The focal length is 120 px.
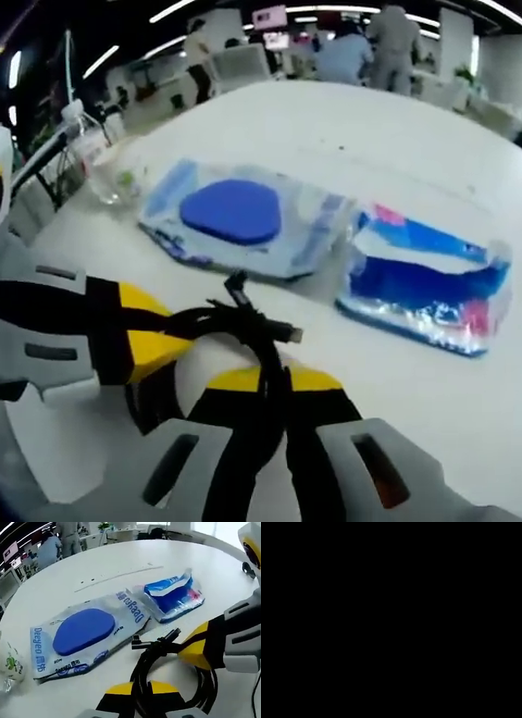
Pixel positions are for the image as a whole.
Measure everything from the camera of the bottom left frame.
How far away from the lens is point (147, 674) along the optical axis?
13.4cm

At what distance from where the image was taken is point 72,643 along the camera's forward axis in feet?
0.521

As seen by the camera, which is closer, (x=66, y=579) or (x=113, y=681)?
(x=113, y=681)

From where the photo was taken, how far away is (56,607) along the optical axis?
0.811 feet

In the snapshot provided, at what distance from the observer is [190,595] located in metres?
0.227

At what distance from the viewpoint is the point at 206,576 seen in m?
0.322

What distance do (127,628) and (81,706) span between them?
131mm

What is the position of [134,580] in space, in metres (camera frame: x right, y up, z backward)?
(0.011, 0.104, -0.294)

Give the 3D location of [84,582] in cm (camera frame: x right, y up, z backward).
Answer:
(-13.6, 11.5, -31.5)

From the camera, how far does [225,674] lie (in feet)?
0.381

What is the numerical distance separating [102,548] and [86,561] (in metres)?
0.251

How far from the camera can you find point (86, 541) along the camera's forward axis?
2123mm

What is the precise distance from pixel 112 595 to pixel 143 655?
0.457 feet

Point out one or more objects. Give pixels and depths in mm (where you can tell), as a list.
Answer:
- white table (115, 558): 444 mm
- coiled black cable (162, 668)
- crumpled clear plastic cup (5, 685)

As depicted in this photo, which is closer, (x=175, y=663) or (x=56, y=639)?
(x=175, y=663)

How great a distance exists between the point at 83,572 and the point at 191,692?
44.2cm

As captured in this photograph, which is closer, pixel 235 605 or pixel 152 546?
pixel 235 605

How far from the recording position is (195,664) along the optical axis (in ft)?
0.330
